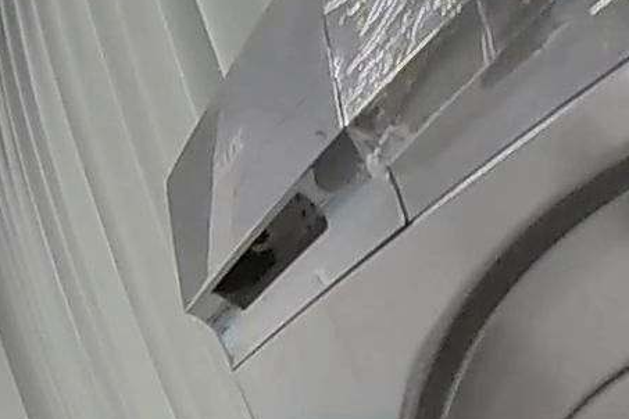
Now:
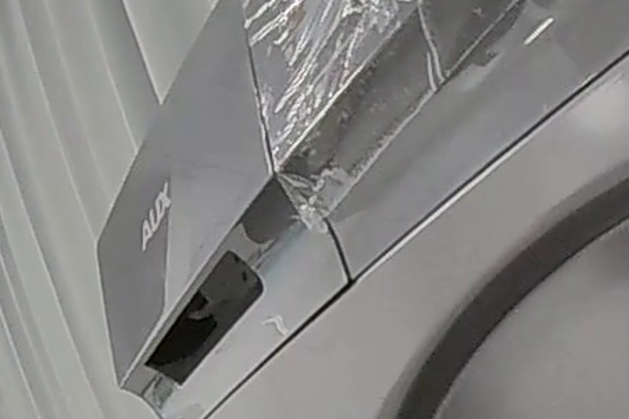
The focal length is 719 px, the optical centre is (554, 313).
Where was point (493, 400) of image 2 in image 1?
[522, 334]
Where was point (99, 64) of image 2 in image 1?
[151, 4]
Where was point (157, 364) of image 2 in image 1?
[224, 292]
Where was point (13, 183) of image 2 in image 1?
[62, 118]
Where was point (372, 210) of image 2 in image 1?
[430, 162]
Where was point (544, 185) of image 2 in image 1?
[577, 150]
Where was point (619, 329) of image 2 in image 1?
out of view
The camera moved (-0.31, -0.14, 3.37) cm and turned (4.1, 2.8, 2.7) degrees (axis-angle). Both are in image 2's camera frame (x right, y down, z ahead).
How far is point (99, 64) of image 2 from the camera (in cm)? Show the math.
Match in image 1: (151, 4)
Lens distortion: too large to triangulate
Depth by eye ≈ 130.7 cm
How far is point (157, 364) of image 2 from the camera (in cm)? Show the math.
Match in image 1: (224, 292)
Lens distortion: too large to triangulate
Depth by eye ≈ 30.7 cm
